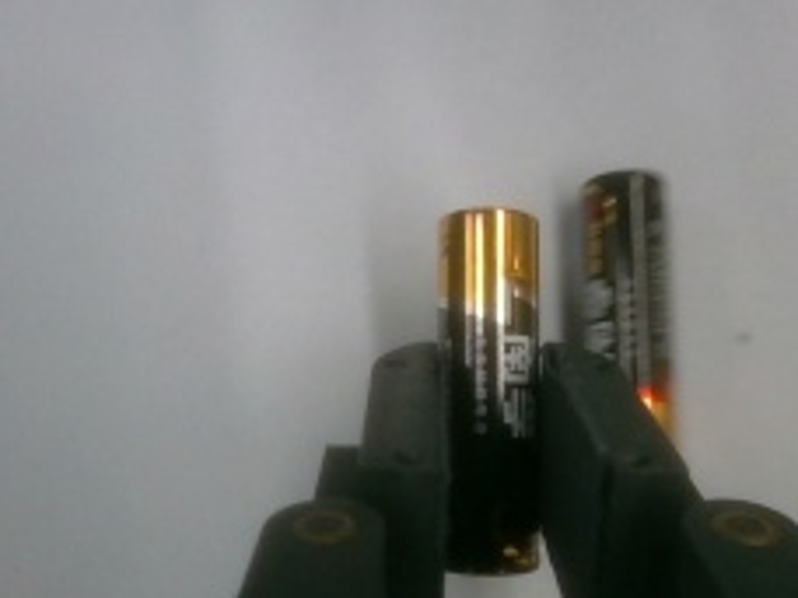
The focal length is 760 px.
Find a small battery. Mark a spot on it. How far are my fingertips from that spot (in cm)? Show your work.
Where the fingertips would meet: pixel (479, 397), depth ≈ 11.2 cm
Small battery: pixel (488, 236), depth ≈ 9.2 cm
Forward = object depth - fingertip depth = 9.2 - 11.2 = -2.0 cm
Right of the fingertips ≈ -0.1 cm
Down from the fingertips ≈ -2.1 cm
Total distance = sqrt(forward^2 + right^2 + down^2) = sqrt((-2.0)^2 + (-0.1)^2 + (-2.1)^2) = 2.9 cm
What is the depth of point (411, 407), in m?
0.084
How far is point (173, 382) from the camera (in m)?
0.122
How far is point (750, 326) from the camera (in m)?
0.129
